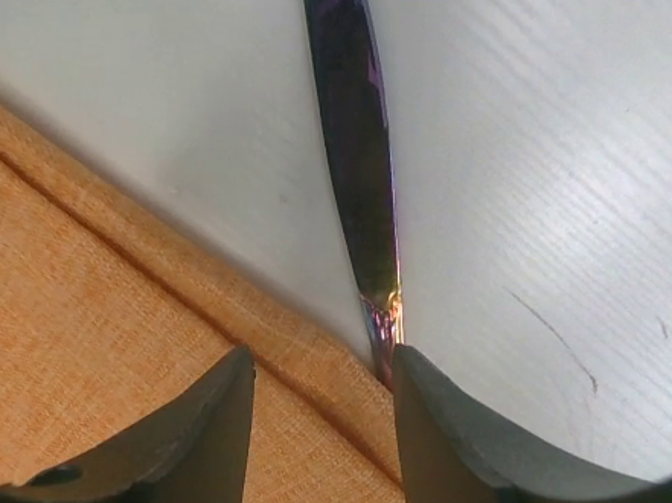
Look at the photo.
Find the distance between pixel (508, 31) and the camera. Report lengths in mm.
176 mm

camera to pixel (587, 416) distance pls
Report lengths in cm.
21.5 cm

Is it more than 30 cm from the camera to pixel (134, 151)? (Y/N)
N

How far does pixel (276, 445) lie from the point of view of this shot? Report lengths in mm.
218 mm

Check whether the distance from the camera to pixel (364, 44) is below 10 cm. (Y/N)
N

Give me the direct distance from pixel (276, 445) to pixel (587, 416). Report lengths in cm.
11.6 cm

